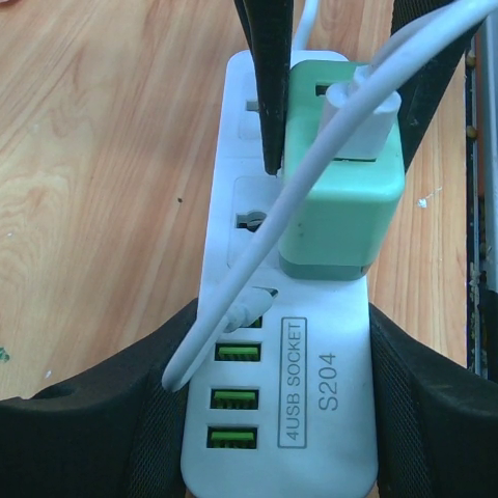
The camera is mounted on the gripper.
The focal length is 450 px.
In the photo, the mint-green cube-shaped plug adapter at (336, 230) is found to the right of the gripper.
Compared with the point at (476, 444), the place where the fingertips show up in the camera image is higher.
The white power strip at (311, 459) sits 5 cm from the gripper's fingertips.
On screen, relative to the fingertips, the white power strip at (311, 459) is lower.
